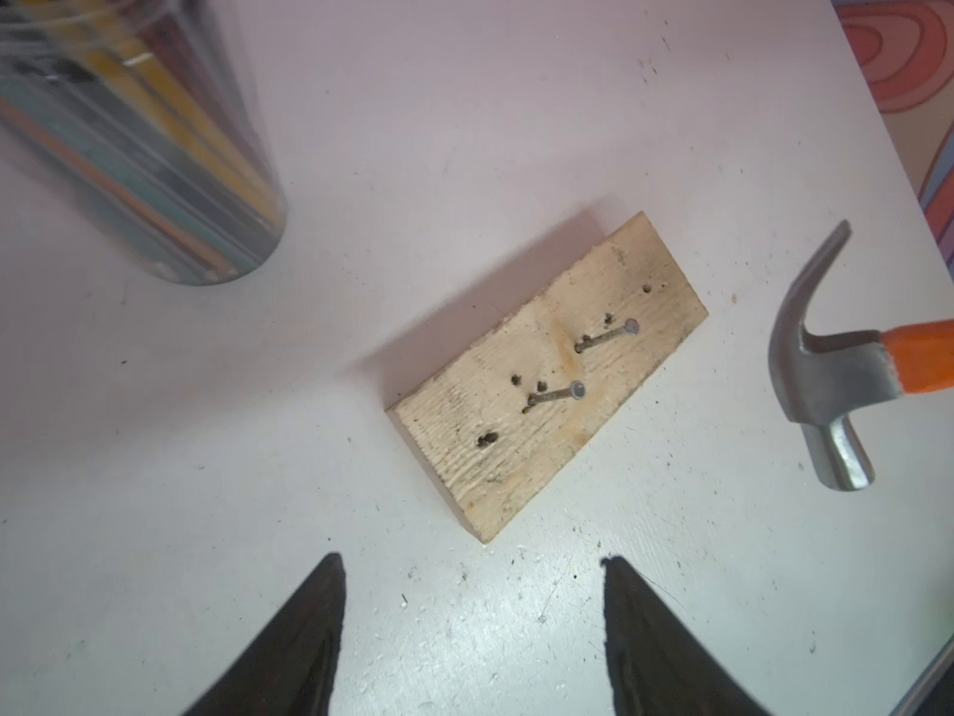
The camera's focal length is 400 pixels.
<question>Can you confirm the rectangular block at <540, 446> lies to the right of the end effector? Yes or no?</question>
<answer>yes</answer>
<question>Given the gripper's current pointing direction, how far ahead of the fingertips is the rectangular block at <540, 446>? In centimetres, please. Reply in plain English.</question>
<answer>Around 10.7 centimeters to go.</answer>
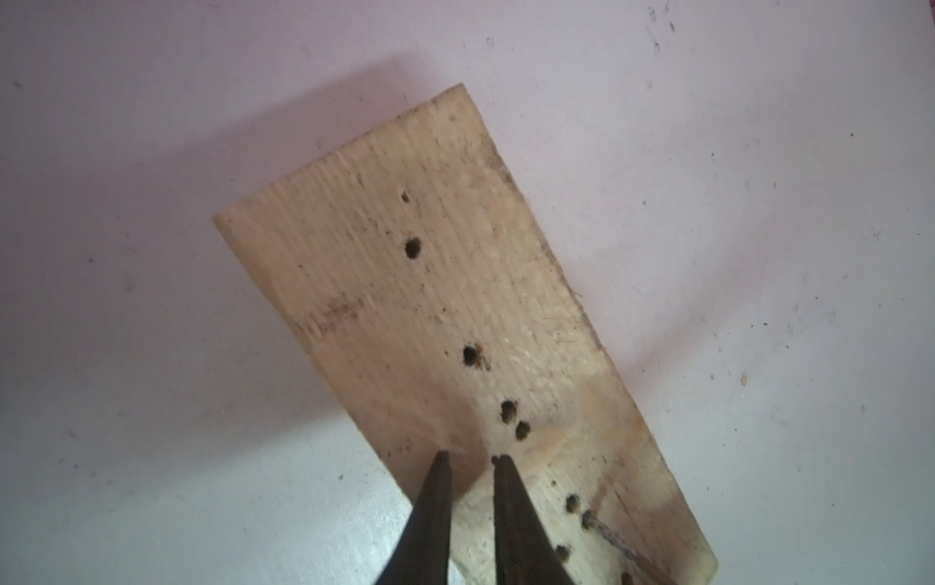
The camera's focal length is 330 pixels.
<question>Can you confirm the board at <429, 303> lies to the right of the end effector? Yes or no?</question>
<answer>no</answer>
<question>Given the gripper's current pointing direction, how far ahead of the fingertips is the board? In centimetres, please. Reply in plain English.</question>
<answer>Around 2.5 centimeters to go.</answer>
